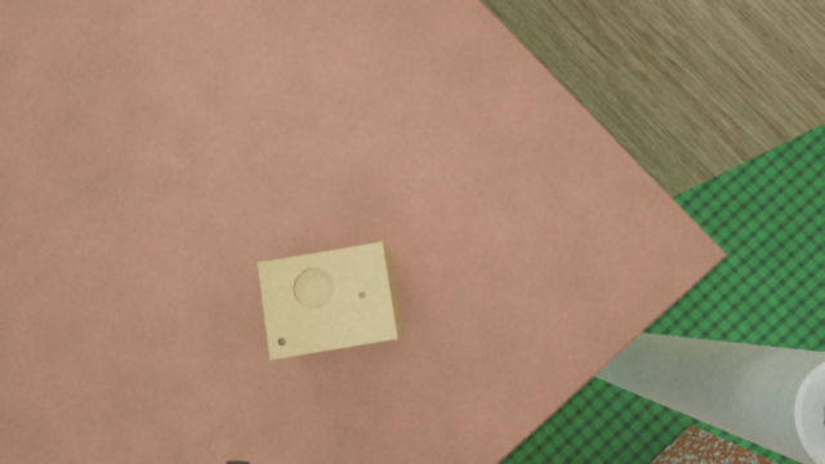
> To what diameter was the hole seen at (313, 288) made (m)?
0.03 meters
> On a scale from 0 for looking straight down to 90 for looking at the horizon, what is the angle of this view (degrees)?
8°
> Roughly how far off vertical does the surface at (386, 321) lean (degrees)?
90°
